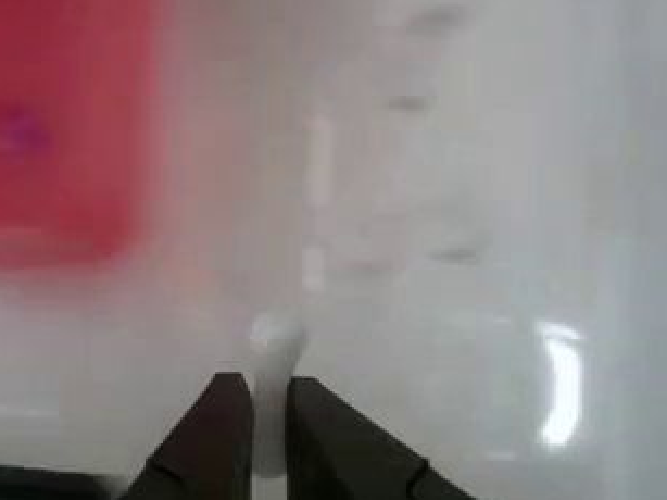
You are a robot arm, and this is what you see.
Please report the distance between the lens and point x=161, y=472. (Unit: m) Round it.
0.07 meters or so.

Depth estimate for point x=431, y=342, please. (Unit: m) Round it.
I'd say 0.24 meters.

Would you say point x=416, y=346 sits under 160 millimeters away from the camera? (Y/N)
N.

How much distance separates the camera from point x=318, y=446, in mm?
Its depth is about 80 millimeters.

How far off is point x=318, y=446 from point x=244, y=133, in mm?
Estimated: 197 millimeters.

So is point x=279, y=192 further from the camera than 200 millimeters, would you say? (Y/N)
Y.

